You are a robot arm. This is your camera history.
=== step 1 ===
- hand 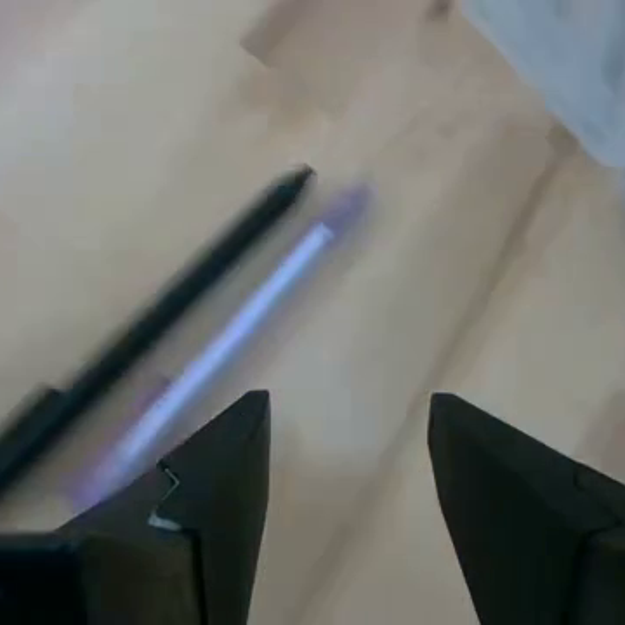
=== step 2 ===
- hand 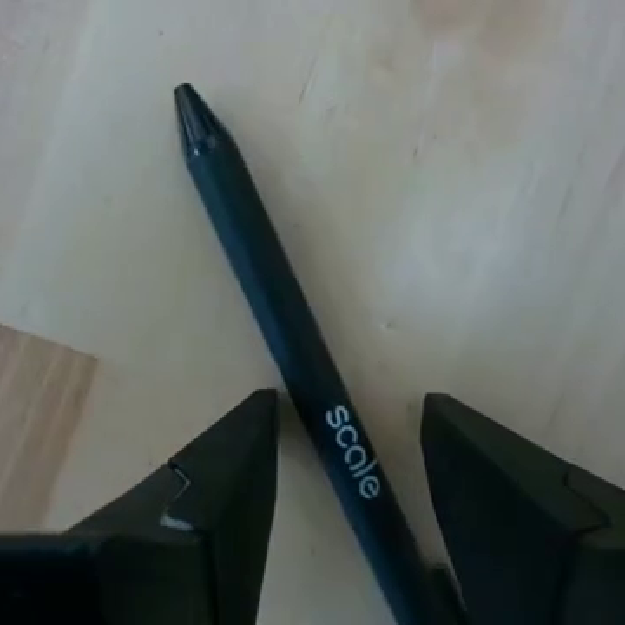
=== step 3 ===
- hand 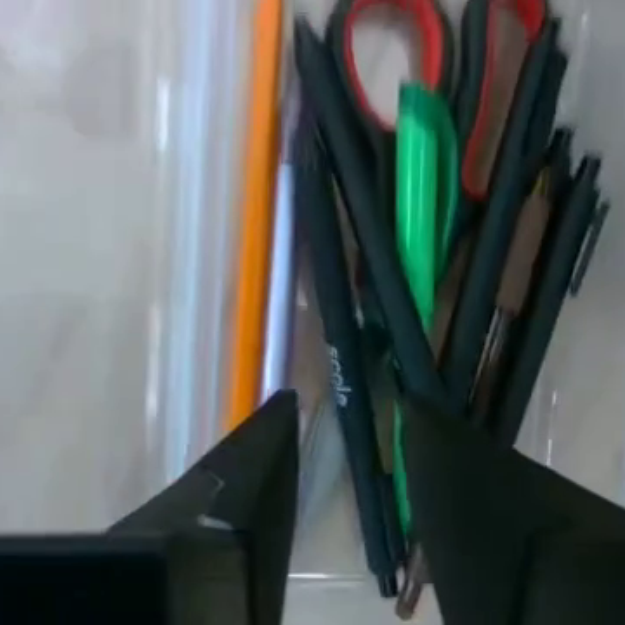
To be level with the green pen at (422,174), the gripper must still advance 6.3 centimetres.
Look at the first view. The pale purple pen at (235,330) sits 8.0 centimetres from the gripper's fingertips.
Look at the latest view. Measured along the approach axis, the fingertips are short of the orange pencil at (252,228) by 6.8 centimetres.
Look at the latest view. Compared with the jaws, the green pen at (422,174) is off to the right.
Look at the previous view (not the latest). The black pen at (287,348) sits 1.9 centimetres from the gripper's fingertips.
